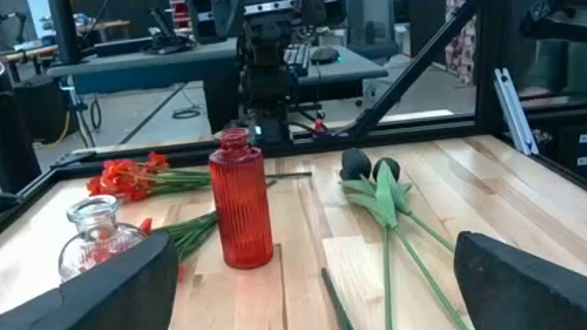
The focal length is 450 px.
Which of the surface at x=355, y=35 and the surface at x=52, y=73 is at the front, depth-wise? the surface at x=52, y=73
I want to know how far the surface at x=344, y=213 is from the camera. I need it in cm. 52.9 centimetres
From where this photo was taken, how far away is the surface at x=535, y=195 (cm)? 52.8 centimetres
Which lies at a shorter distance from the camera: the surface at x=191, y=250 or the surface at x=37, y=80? the surface at x=191, y=250
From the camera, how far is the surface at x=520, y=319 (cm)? 8.3 centimetres
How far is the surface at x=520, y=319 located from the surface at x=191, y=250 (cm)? 42.6 centimetres
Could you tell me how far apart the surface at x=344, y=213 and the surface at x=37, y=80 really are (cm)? 440.1 centimetres
